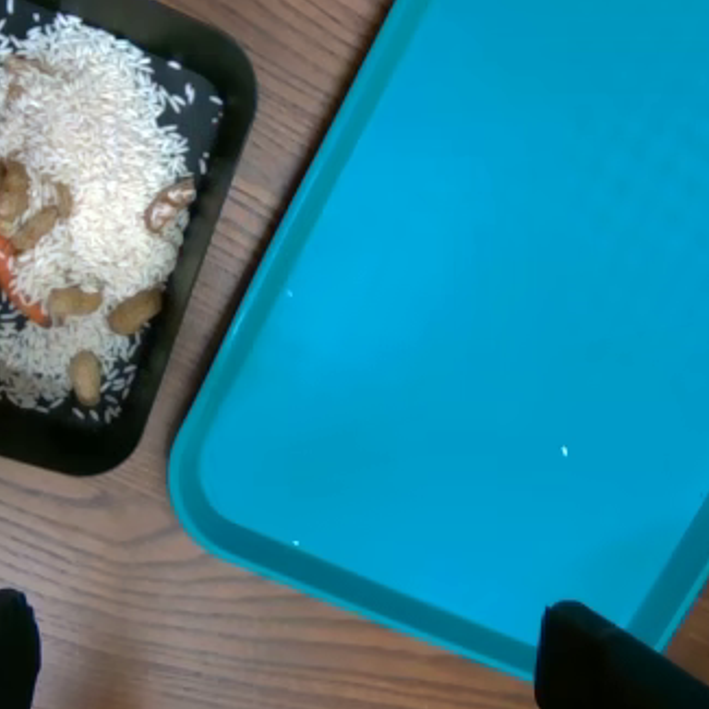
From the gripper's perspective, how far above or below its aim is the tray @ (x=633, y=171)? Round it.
up 1 centimetre

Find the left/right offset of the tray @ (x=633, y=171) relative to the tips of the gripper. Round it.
right 17 centimetres

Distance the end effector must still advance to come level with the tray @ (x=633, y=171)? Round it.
around 29 centimetres

